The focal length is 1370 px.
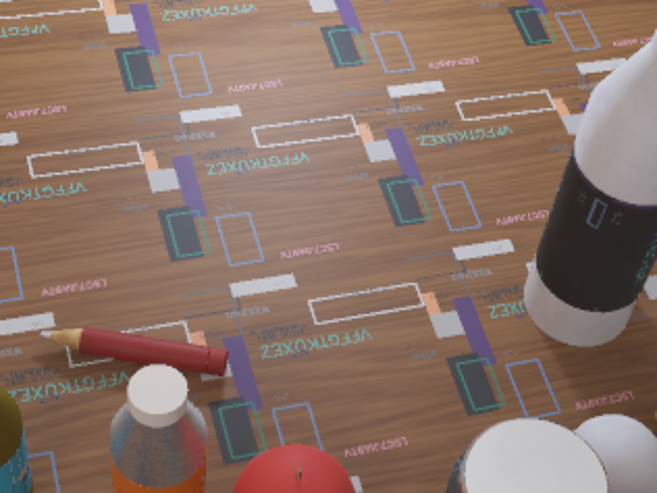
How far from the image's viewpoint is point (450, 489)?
69.7 centimetres

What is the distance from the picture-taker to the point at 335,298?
3.044ft

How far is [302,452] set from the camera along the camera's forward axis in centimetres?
77.9

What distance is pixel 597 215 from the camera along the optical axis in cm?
82.3

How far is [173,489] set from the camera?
738 mm

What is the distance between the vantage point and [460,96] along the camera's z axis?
3.477 ft

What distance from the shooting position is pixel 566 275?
2.873 ft

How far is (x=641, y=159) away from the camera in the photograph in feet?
2.548

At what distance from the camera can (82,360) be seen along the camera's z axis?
879 millimetres
